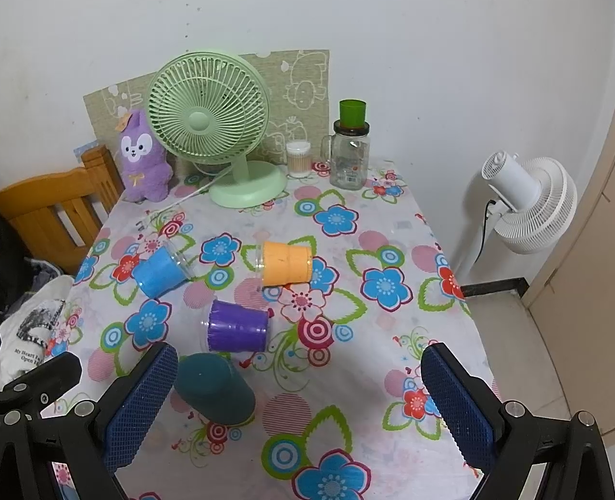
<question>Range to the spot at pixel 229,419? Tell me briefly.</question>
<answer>The distance between the lens and the spot at pixel 229,419 is 0.279 m.</answer>
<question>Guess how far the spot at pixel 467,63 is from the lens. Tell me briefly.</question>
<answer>The estimated depth of the spot at pixel 467,63 from the camera is 0.549 m.</answer>
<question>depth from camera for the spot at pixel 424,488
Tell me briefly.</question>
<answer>The camera is separated from the spot at pixel 424,488 by 0.233 m.</answer>
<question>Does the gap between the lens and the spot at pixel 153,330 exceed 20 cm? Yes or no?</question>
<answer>yes</answer>
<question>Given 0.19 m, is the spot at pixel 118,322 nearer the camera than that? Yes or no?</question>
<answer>no</answer>
